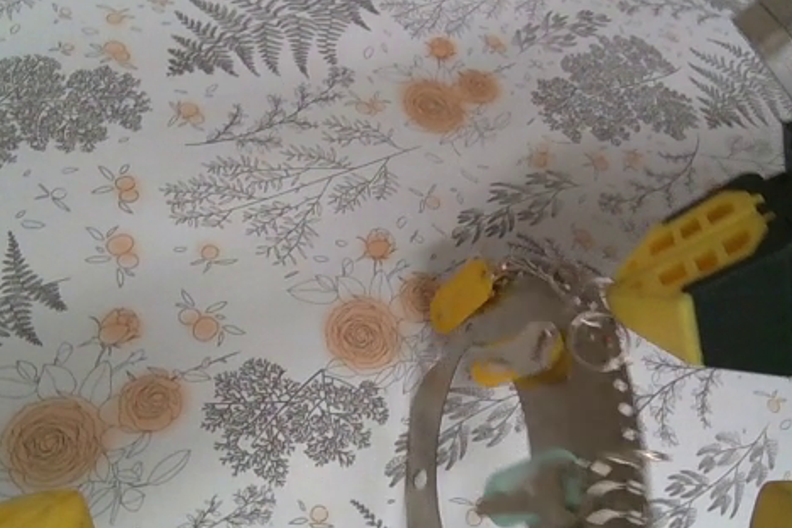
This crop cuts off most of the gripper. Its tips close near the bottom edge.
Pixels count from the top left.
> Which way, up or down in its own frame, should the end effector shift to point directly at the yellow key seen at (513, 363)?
down
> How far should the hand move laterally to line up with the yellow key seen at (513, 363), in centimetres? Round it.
right by 4
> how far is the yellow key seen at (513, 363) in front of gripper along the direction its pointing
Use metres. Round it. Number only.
0.16
